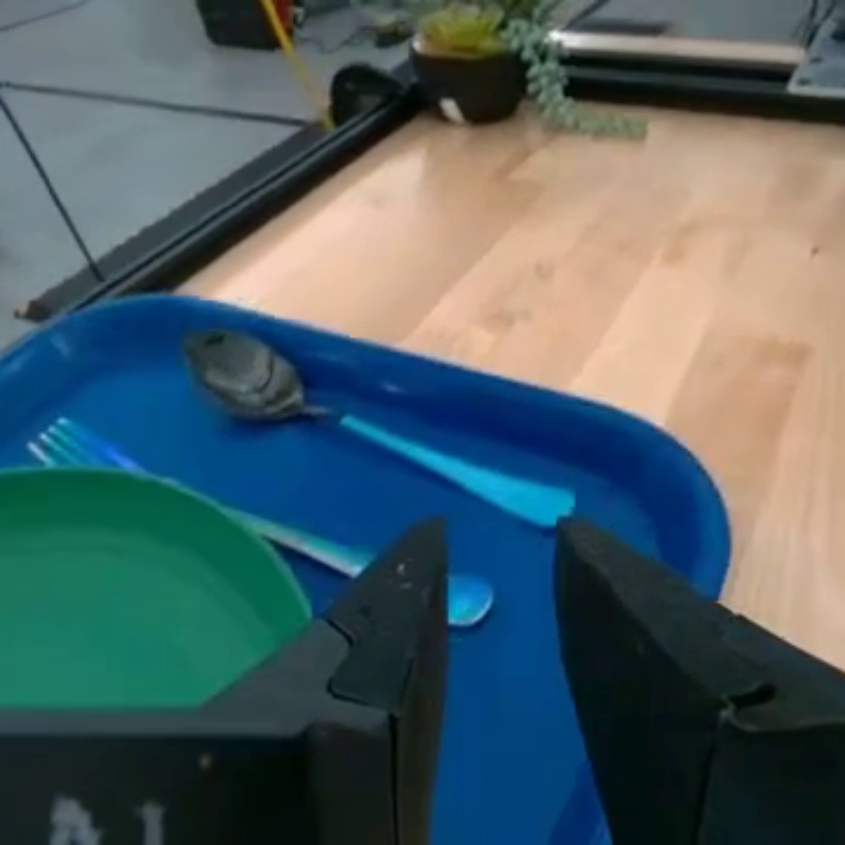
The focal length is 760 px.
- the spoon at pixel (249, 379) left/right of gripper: left
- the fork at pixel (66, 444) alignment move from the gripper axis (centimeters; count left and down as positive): 17, 6
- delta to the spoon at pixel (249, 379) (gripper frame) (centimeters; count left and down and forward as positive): 10, 4, 25
